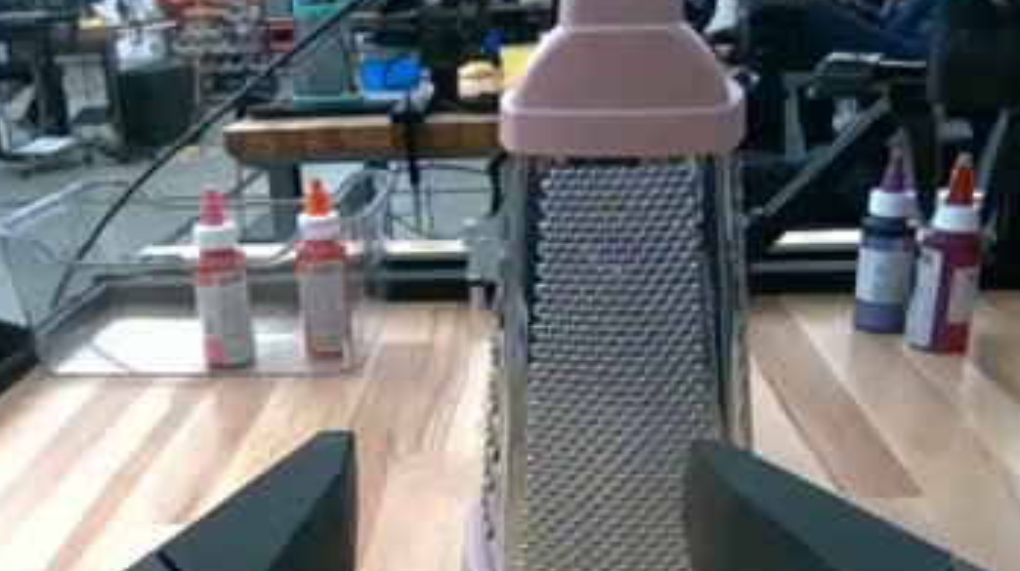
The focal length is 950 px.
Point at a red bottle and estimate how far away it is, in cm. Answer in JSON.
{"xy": [951, 238], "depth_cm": 58.9}
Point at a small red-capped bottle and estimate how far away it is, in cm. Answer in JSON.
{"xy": [221, 282], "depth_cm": 63.6}
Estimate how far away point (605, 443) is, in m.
0.335
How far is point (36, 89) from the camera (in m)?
4.180
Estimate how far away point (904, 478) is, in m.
0.472
